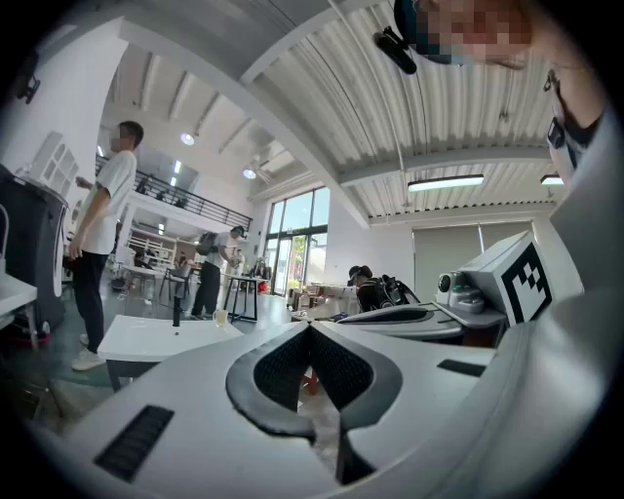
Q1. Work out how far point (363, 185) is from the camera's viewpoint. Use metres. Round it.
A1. Approximately 2.6 metres.

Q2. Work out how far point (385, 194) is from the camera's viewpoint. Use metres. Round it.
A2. Approximately 2.8 metres.

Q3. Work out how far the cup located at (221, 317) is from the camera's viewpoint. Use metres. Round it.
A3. Approximately 0.8 metres.

